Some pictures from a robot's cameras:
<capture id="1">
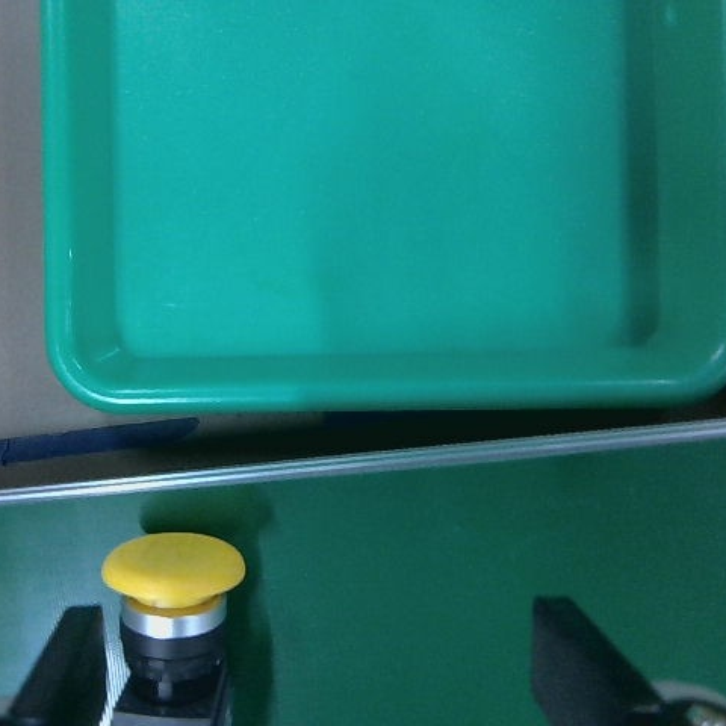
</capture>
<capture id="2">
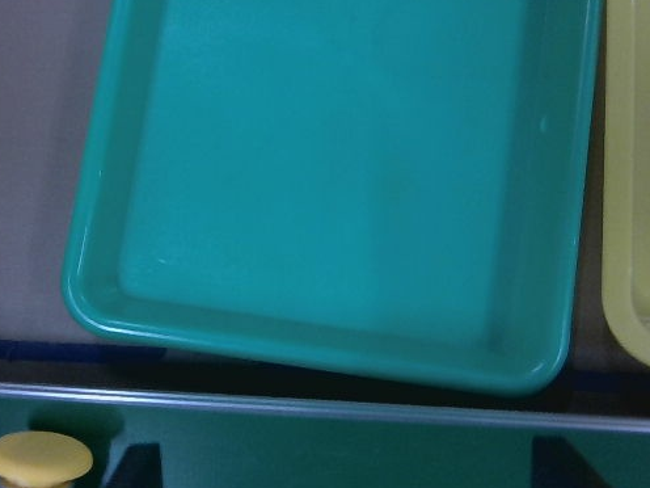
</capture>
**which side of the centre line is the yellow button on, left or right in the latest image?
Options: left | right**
left

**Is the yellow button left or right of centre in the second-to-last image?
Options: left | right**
left

